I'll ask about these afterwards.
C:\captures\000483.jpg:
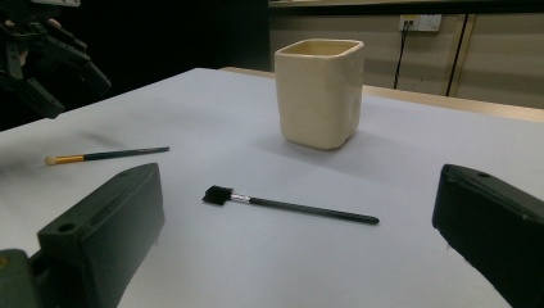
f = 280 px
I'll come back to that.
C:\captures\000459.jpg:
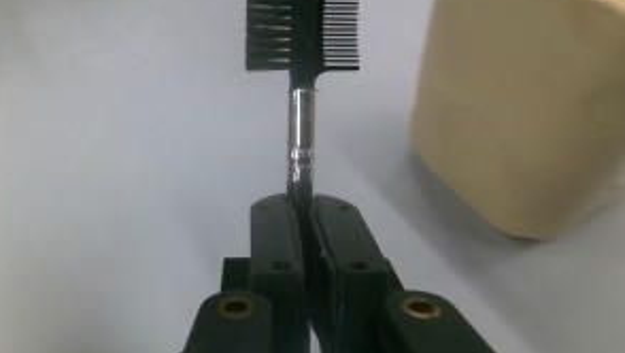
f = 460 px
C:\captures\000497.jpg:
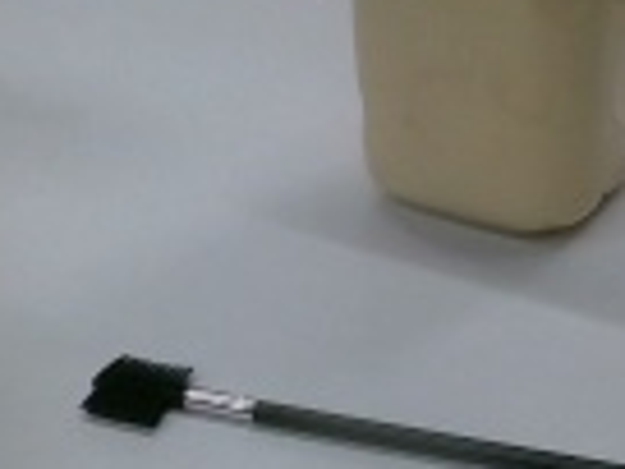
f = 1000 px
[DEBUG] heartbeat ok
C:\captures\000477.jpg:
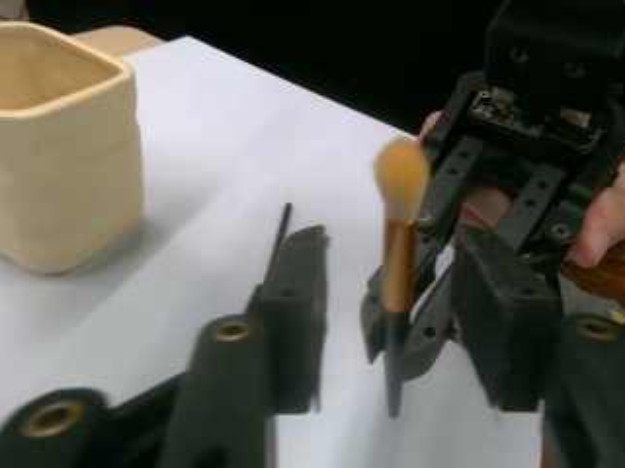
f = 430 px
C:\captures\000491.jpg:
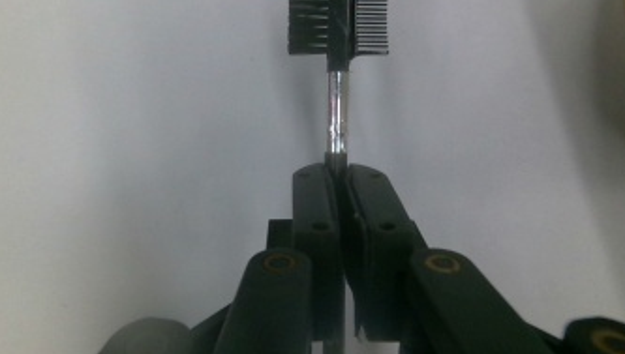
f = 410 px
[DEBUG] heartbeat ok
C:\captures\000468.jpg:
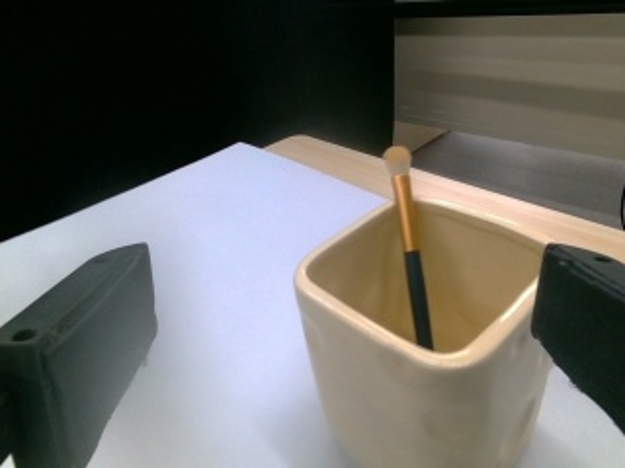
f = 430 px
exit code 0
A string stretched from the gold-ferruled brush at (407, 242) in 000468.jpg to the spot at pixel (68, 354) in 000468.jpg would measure 151 mm.
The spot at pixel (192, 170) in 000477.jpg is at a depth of 364 mm.
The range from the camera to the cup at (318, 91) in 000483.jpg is 286 mm.
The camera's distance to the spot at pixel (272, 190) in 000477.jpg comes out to 368 mm.
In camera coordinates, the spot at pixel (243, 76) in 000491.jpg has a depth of 134 mm.
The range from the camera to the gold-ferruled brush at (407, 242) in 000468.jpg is 190 mm.
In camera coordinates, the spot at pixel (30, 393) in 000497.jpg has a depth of 279 mm.
